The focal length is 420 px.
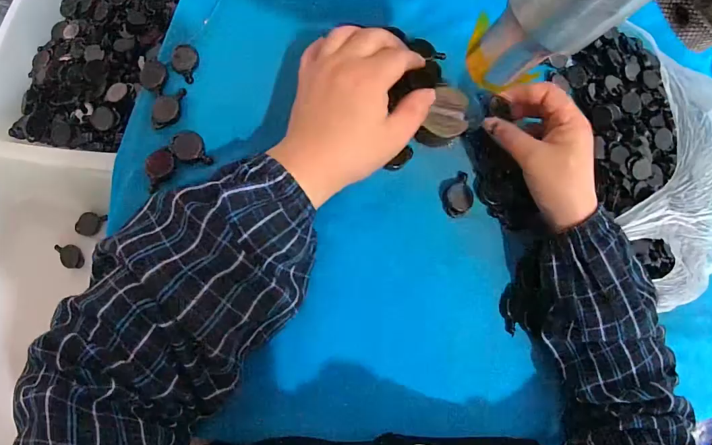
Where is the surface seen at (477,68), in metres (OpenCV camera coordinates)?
(0.075, -0.094, 0.235)

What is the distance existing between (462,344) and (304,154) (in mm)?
191

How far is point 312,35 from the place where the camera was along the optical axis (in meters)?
0.33

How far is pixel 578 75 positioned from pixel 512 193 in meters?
0.17

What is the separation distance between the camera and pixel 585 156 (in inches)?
10.80

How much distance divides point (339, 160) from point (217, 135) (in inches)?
4.55

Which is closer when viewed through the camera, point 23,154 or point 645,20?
point 23,154

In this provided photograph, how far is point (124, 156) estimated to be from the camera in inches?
11.69

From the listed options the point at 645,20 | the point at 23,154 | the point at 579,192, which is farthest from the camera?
the point at 645,20

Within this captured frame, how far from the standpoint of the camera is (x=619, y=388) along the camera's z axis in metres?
0.26

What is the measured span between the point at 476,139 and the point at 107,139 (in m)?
0.34

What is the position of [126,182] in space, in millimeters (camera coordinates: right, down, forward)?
(-181, -33, 292)

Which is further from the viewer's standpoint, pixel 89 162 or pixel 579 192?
pixel 89 162

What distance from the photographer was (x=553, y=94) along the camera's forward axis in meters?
0.28

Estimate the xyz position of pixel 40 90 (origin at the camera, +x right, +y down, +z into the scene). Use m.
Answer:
(-0.334, -0.145, 0.330)

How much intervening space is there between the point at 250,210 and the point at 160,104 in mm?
148

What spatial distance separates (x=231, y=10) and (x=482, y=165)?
0.26 metres

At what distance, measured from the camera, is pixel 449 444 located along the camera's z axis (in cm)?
27.9

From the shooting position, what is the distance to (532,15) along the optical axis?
0.17 metres

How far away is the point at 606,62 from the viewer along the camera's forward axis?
375mm

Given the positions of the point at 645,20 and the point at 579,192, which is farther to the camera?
the point at 645,20

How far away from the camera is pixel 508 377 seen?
1.030 ft

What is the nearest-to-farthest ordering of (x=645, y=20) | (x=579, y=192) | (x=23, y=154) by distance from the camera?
(x=579, y=192) < (x=23, y=154) < (x=645, y=20)
